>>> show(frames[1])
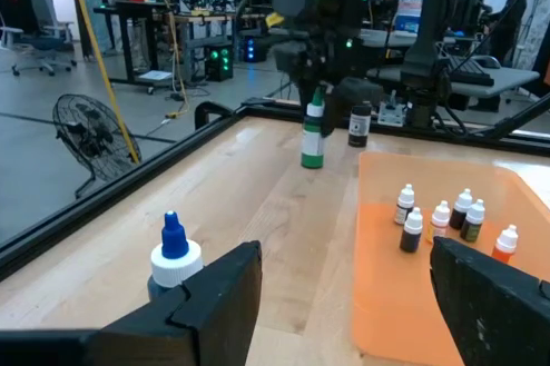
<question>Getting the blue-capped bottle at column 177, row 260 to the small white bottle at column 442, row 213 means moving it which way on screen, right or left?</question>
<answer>right</answer>
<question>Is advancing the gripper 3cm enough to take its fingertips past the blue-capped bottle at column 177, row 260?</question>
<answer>no</answer>
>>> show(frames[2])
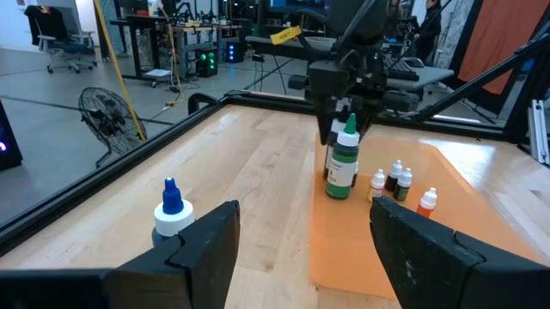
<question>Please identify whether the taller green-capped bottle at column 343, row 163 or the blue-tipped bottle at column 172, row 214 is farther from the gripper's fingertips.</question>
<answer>the taller green-capped bottle</answer>
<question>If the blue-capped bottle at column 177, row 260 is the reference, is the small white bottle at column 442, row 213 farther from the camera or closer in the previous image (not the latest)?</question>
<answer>farther</answer>
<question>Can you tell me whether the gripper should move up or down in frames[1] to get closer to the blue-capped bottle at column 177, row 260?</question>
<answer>down</answer>
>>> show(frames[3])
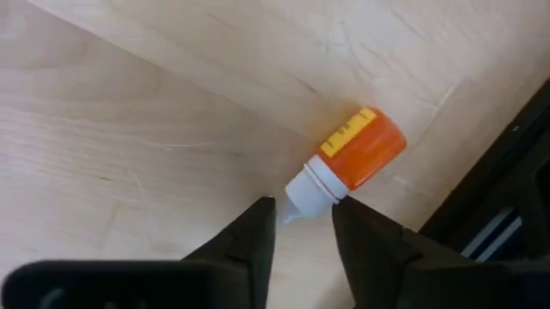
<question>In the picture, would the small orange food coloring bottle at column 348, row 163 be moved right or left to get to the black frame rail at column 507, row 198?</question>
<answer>right</answer>
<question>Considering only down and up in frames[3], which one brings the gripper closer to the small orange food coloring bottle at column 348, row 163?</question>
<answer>up</answer>
